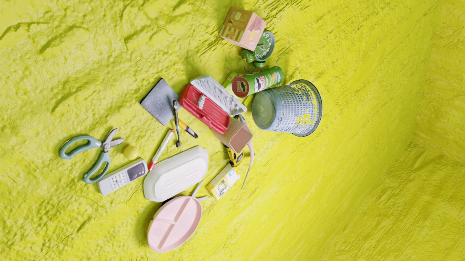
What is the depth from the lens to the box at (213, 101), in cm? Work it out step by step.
Edges: (184, 88), (228, 127)
Real span parallel to the image plane ≈ 18.0 cm
Apparent span = √((228 - 184)² + (127 - 88)²) = 59 px
Focal length ≈ 330 px
Depth = focal length · real span / apparent span = 330 · 18.0 / 59 = 100.7 cm
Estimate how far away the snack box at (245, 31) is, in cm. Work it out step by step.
Edges: (224, 20), (261, 35)
Real span parallel to the image plane ≈ 12.0 cm
Apparent span = √((261 - 224)² + (35 - 20)²) = 40 px
Depth = focal length · real span / apparent span = 330 · 12.0 / 40 = 99.0 cm
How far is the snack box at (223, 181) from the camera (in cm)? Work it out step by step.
Edges: (236, 168), (211, 194)
Real span parallel to the image plane ≈ 14.2 cm
Apparent span = √((236 - 211)² + (194 - 168)²) = 36 px
Depth = focal length · real span / apparent span = 330 · 14.2 / 36 = 130.2 cm
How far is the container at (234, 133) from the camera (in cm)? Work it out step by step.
Edges: (211, 130), (238, 153)
Real span parallel to the image plane ≈ 12.5 cm
Apparent span = √((238 - 211)² + (153 - 130)²) = 35 px
Depth = focal length · real span / apparent span = 330 · 12.5 / 35 = 117.9 cm
